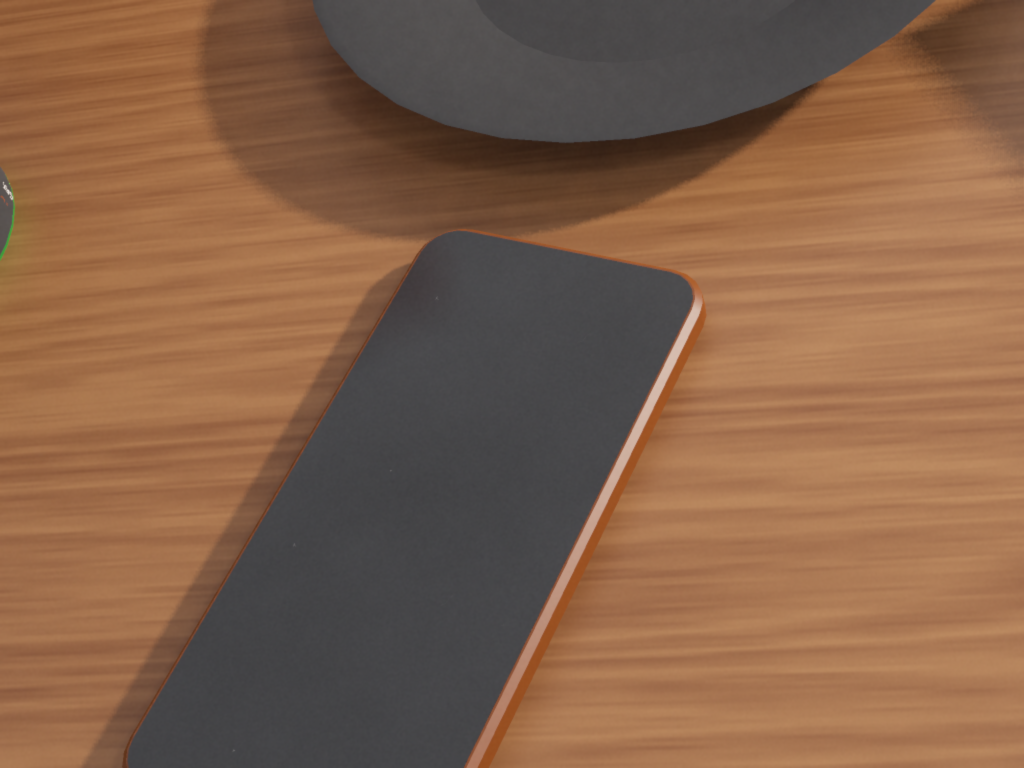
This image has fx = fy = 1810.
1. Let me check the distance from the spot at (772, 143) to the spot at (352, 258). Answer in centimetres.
11.1 cm
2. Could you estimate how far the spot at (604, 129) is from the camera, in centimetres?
44.5 cm
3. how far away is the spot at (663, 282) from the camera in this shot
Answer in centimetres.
42.5 cm
